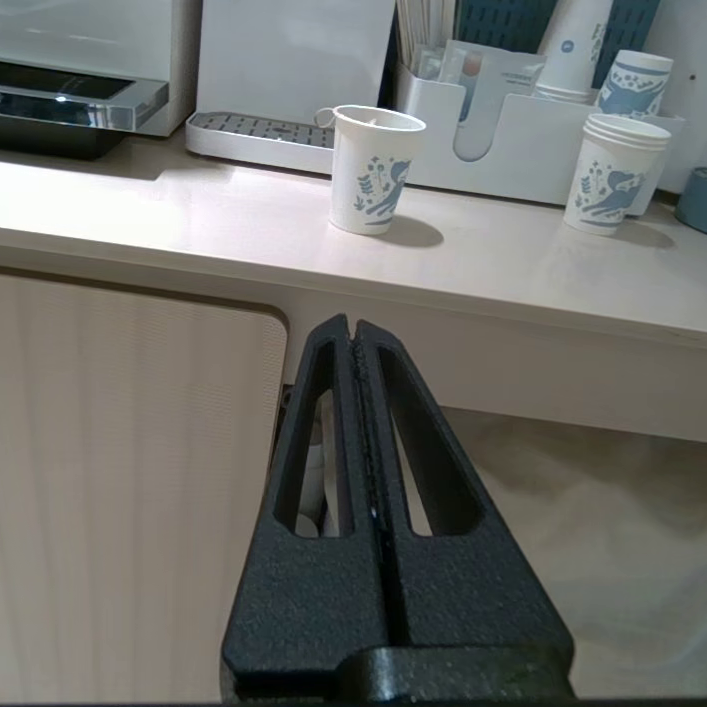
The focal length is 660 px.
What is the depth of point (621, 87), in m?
0.656
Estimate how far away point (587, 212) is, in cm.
64.0
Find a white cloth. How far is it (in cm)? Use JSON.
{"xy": [701, 546], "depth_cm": 76.2}
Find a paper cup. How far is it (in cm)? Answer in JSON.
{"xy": [630, 96], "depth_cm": 65.6}
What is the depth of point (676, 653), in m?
0.783
